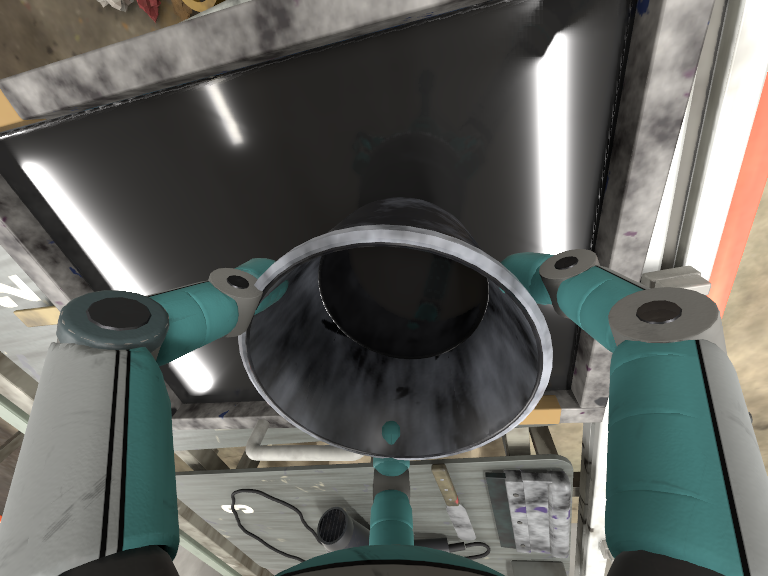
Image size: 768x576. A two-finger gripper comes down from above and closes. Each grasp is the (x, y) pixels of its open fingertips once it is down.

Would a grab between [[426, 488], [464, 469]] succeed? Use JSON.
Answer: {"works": true}

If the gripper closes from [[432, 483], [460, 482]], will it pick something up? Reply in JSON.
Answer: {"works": true}

